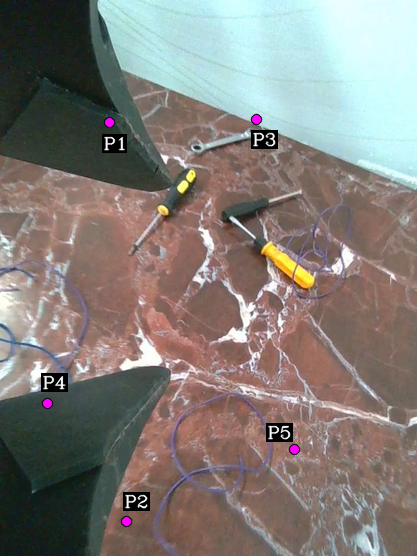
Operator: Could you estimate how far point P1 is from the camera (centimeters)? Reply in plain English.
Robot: Point P1 appears at a camera distance of 9.0 cm.
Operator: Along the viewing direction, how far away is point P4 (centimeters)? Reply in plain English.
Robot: Along the camera's viewing axis, point P4 is 11.1 cm out.
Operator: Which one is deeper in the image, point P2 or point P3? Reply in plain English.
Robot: Of point P3 and point P2, the one sitting further away is point P3.
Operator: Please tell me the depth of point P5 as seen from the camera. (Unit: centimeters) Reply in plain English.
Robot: From the lens, point P5 is about 30.5 cm away.
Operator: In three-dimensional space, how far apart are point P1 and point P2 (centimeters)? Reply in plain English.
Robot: As the crow flies, point P1 to point P2 is 27.7 cm.
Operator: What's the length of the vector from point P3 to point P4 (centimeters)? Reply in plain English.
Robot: Point P4 lies at a distance from point P3 of about 65.6 cm.
